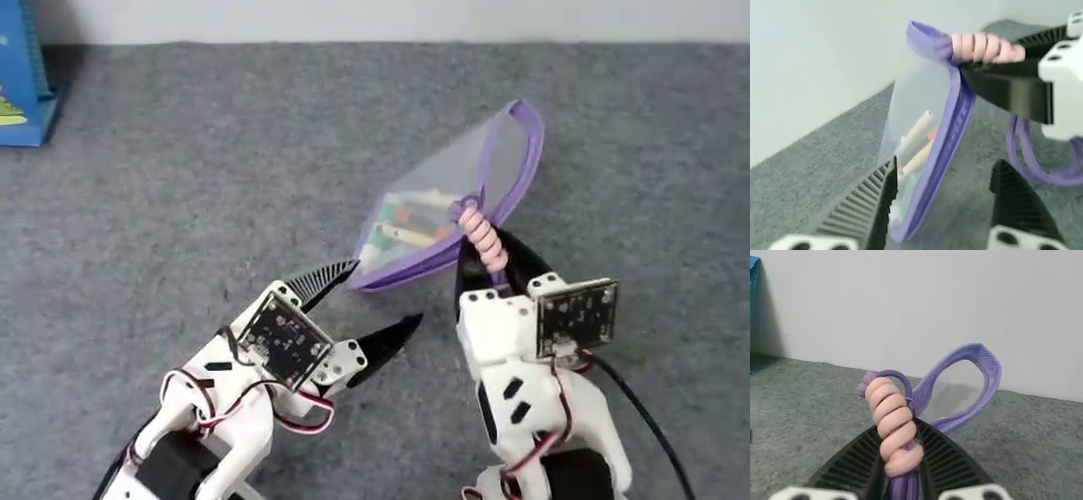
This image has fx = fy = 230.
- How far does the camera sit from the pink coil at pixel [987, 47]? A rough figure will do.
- 0.14m
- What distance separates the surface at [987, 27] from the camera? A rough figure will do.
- 0.70m
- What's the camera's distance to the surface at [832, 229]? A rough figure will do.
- 0.08m
